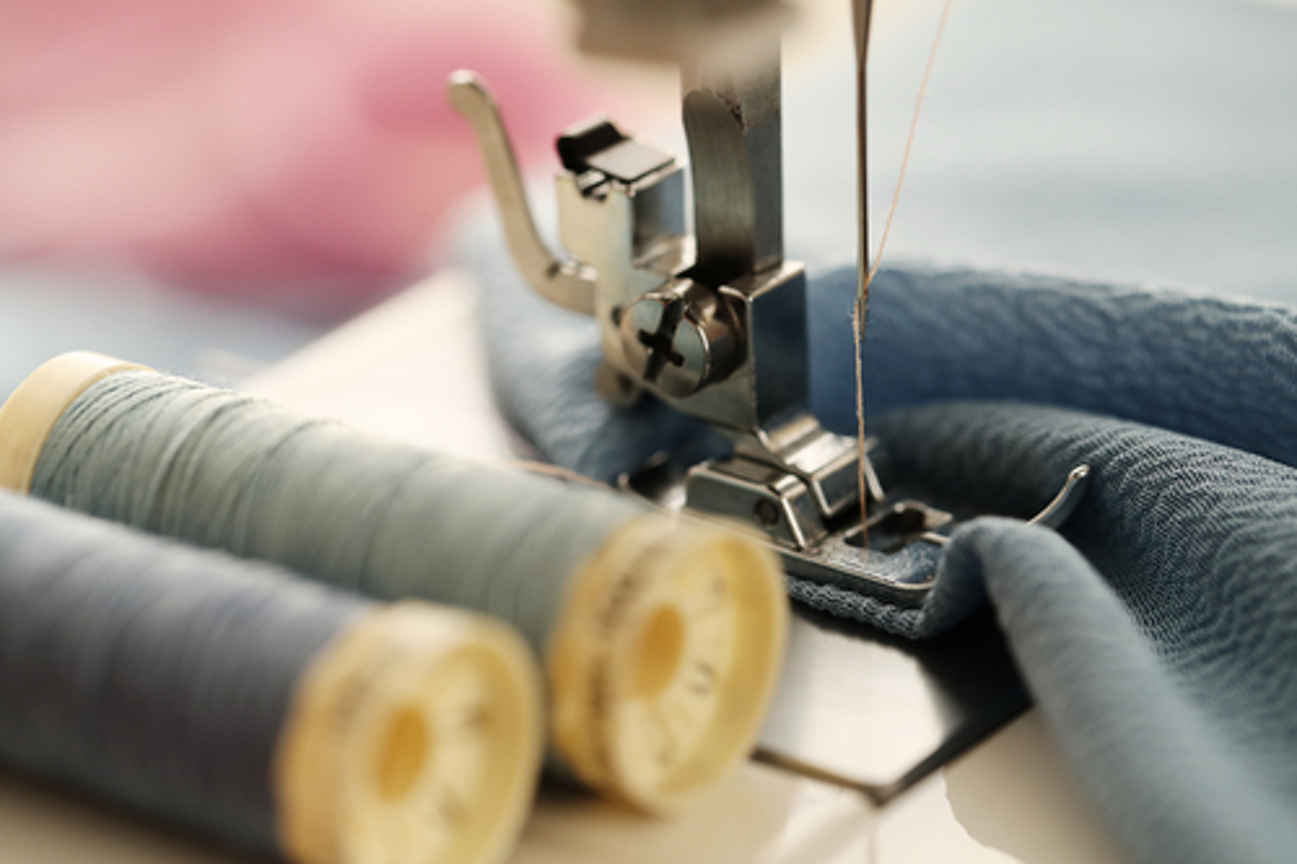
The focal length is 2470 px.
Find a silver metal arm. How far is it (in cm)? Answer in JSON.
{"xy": [514, 203], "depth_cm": 21.0}
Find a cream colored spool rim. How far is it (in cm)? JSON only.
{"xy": [667, 660], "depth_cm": 15.9}
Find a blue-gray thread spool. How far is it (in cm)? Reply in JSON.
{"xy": [457, 543], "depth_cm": 15.7}
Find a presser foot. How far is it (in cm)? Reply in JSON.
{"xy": [826, 512], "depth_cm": 19.2}
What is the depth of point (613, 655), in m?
0.151
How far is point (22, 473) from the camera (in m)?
0.173
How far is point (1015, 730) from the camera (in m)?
0.174
